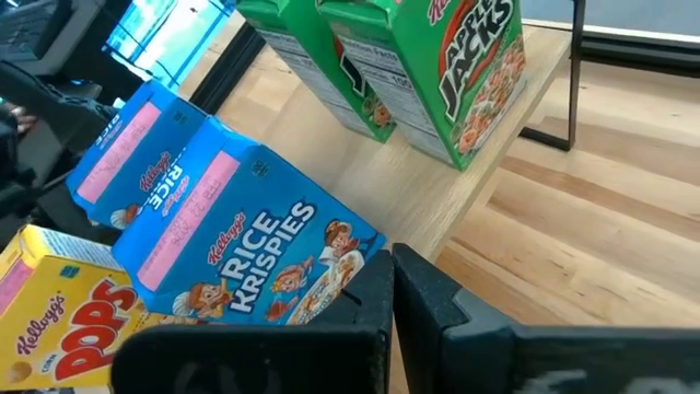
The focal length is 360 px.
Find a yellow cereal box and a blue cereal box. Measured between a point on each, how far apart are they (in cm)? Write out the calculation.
Yellow cereal box: pixel (71, 305), depth ≈ 19.0 cm
Blue cereal box: pixel (242, 250), depth ≈ 14.4 cm
Offset across the image ≈ 11.4 cm
Depth offset = 19.0 - 14.4 = 4.6 cm
Distance = sqrt(offset across the image^2 + depth offset^2) = sqrt(11.4^2 + 4.6^2) = 12.3 cm
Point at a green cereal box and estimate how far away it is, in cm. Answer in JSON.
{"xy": [435, 53], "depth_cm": 14.7}
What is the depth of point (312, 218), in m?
0.165
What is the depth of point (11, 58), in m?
0.810
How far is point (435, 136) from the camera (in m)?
0.190
